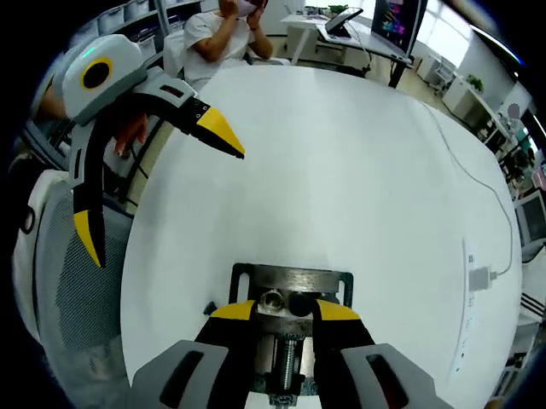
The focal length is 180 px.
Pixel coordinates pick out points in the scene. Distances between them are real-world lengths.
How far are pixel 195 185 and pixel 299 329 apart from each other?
0.714ft

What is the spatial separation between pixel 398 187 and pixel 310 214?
0.155 m

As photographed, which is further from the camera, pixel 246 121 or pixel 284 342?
pixel 246 121

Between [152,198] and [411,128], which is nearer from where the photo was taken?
[152,198]

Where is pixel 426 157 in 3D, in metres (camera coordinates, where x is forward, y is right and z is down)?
(0.267, 0.293, -0.120)

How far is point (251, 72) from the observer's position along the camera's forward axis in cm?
35.6

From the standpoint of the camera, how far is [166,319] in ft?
0.541

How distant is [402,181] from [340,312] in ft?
0.823

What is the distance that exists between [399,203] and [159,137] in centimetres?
176.3

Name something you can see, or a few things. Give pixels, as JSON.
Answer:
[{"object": "seated stopper", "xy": [299, 303]}, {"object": "open glass vial", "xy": [273, 300]}]

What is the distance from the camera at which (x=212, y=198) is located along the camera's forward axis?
22.3 cm

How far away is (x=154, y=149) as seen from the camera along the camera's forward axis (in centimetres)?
118.6

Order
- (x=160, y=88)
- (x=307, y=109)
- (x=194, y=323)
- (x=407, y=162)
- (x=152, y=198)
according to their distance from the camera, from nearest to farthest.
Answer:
(x=160, y=88)
(x=194, y=323)
(x=152, y=198)
(x=407, y=162)
(x=307, y=109)

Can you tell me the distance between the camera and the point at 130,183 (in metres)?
1.019

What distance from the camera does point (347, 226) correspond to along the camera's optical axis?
0.700ft

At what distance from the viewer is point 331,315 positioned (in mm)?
80

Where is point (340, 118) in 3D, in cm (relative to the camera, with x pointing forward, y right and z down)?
(28.6, 10.9, -18.1)

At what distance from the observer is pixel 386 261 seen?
19.7 cm
